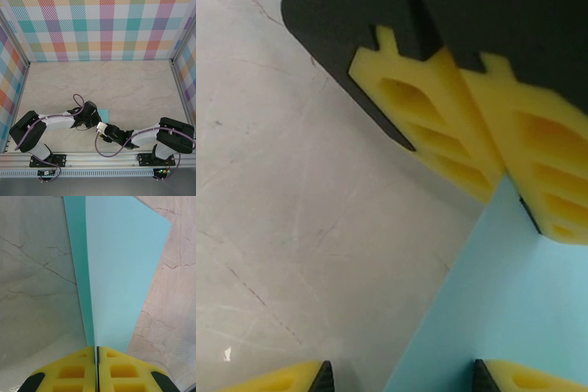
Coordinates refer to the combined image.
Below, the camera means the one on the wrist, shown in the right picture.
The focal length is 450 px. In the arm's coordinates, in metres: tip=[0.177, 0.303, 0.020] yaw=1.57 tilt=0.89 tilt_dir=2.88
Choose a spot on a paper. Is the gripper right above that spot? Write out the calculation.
Paper: at (582, 315)
Going straight down, the gripper lands at: (403, 383)
Offset right in the picture ≈ 0.052 m
Offset up in the picture ≈ 0.017 m
Picture right, in the arm's axes = (cos(yaw), sin(yaw)) = (cos(1.57), sin(1.57)) = (0.001, 1.000)
Picture up, in the arm's axes = (-sin(yaw), cos(yaw)) = (-1.000, 0.001)
Move = offset right · picture right + offset up · picture up = 0.052 · (0.001, 1.000) + 0.017 · (-1.000, 0.001) = (-0.017, 0.052) m
Target = tip + move = (0.177, 0.303) + (-0.017, 0.052) = (0.160, 0.355) m
Distance to move = √((-0.017)² + 0.052²) = 0.055 m
Lined up (within 0.02 m)? 0.055 ≥ 0.02, so no
